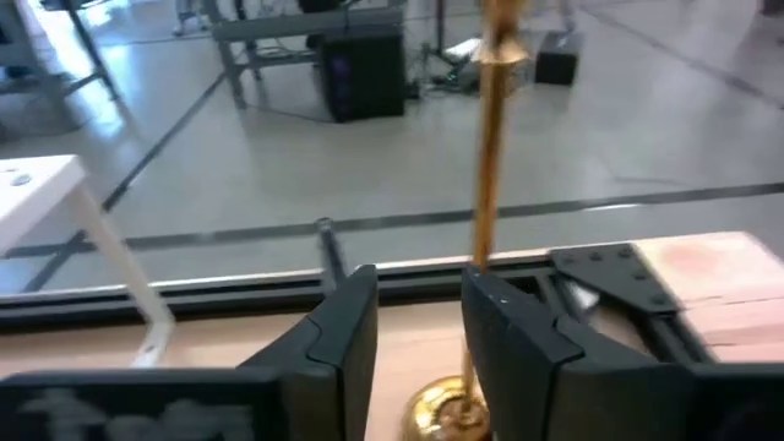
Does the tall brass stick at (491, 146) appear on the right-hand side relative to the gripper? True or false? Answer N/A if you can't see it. True
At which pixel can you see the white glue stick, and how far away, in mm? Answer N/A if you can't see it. N/A
